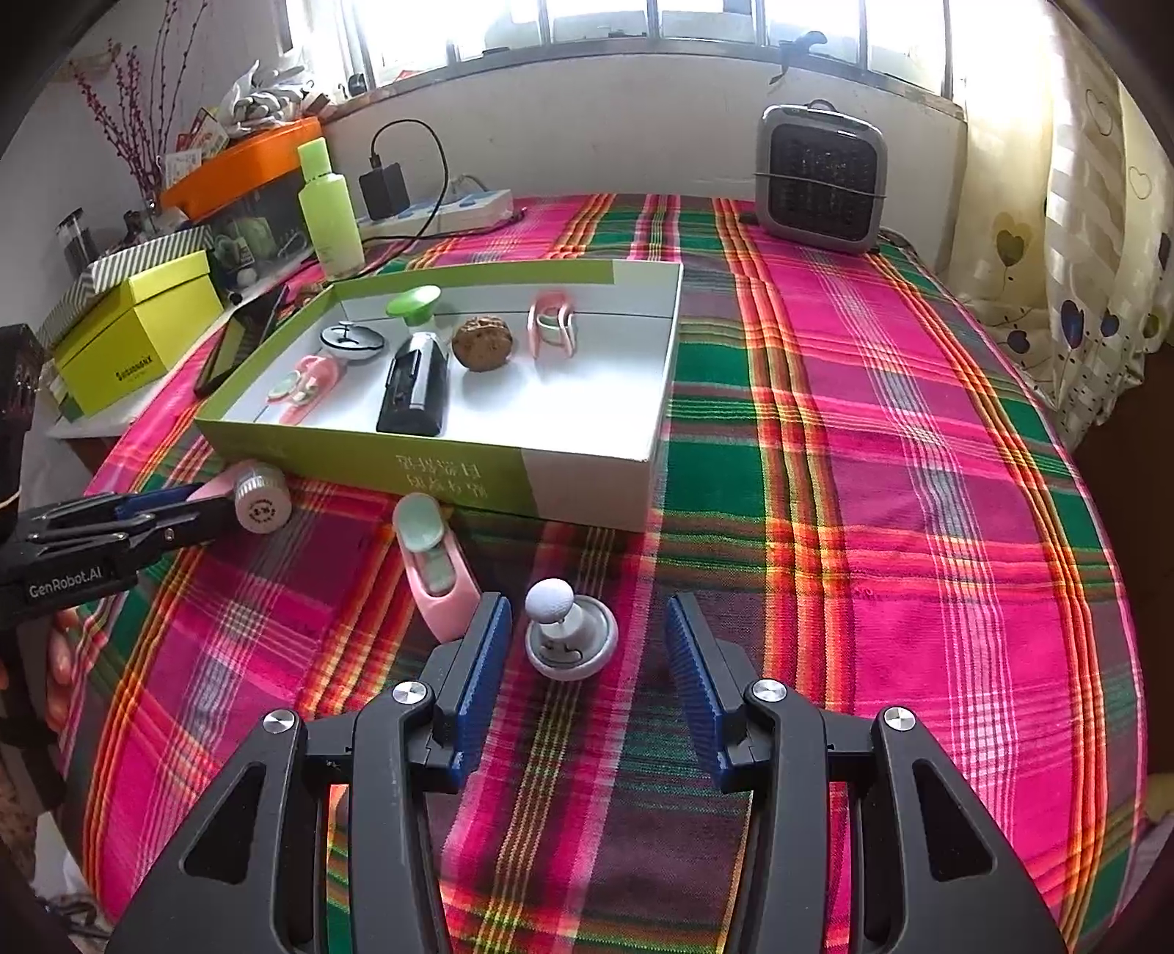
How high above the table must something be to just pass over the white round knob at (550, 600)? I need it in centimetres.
Roughly 3.1 centimetres
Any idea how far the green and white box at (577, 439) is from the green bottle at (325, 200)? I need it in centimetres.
Roughly 37.5 centimetres
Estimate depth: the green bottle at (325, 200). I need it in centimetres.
Roughly 31.0 centimetres
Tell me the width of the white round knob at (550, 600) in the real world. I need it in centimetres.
Roughly 1.2 centimetres
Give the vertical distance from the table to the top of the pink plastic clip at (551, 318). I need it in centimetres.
Roughly 2.0 centimetres
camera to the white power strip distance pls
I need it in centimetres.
Roughly 39.3 centimetres
